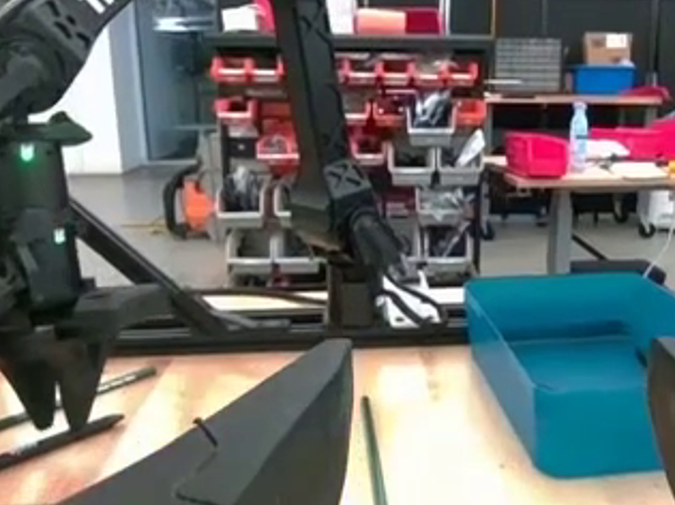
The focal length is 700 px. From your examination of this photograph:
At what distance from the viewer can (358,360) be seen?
654mm

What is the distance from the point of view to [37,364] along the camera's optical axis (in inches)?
19.30

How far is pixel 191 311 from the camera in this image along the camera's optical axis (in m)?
0.680

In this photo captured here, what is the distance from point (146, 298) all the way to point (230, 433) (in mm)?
419

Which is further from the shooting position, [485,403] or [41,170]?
[485,403]

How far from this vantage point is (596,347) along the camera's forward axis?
65.2cm

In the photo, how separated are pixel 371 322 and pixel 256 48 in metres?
1.789

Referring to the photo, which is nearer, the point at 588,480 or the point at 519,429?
the point at 588,480

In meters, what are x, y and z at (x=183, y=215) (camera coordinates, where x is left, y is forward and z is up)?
(0.872, 4.191, 0.220)

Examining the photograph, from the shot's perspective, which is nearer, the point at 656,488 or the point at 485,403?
the point at 656,488

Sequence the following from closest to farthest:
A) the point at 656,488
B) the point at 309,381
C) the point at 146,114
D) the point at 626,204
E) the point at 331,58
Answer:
the point at 309,381
the point at 656,488
the point at 331,58
the point at 626,204
the point at 146,114

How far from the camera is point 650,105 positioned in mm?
3829

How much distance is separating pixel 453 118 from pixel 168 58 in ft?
11.807

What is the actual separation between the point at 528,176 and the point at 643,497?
6.176 ft

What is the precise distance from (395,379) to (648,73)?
4.403 metres

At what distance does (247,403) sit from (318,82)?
0.569 meters

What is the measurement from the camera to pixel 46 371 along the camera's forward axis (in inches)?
19.46

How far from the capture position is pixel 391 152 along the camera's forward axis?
89.87 inches

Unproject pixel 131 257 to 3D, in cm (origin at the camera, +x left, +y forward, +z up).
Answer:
(18.3, 66.2, -0.5)

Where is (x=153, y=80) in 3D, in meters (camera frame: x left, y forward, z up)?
(1.341, 5.382, 1.288)

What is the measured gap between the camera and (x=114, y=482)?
0.066 meters

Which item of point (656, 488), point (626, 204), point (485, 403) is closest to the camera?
point (656, 488)

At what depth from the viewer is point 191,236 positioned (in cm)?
405.7
